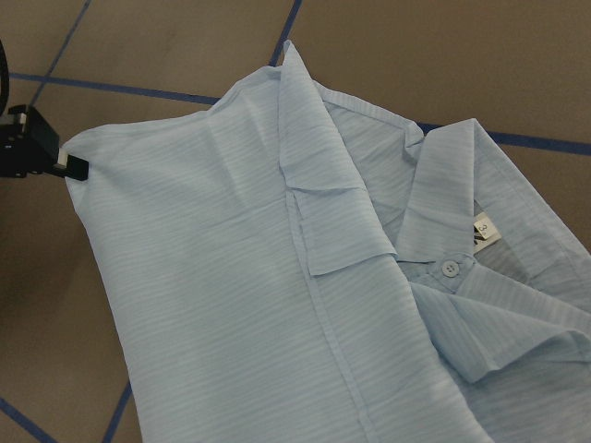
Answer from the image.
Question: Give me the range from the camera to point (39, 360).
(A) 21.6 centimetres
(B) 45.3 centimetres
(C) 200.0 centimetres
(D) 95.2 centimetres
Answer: (B) 45.3 centimetres

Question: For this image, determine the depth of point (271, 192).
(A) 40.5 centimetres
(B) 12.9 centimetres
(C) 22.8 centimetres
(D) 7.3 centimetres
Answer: (A) 40.5 centimetres

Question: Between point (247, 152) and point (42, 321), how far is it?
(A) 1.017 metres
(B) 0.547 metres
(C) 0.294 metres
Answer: (C) 0.294 metres

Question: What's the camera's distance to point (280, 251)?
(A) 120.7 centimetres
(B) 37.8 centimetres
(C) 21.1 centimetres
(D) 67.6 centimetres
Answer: (B) 37.8 centimetres

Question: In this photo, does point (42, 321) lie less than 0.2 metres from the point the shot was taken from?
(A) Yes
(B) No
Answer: (B) No

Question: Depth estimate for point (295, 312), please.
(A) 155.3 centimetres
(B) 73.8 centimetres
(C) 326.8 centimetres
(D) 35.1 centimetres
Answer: (D) 35.1 centimetres

